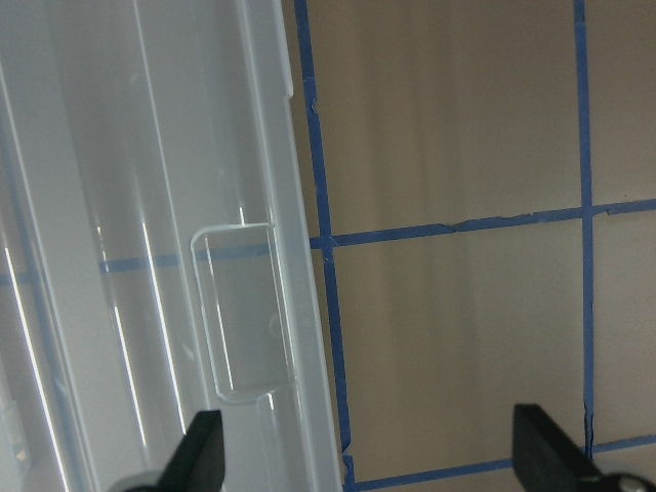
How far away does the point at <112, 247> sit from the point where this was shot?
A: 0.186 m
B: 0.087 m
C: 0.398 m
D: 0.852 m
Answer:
C
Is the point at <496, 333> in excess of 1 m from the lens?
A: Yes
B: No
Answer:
B
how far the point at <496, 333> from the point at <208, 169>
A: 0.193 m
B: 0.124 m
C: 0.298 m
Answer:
C
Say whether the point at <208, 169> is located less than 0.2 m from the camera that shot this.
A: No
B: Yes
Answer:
A
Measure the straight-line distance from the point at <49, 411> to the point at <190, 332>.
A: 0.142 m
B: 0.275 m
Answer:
A
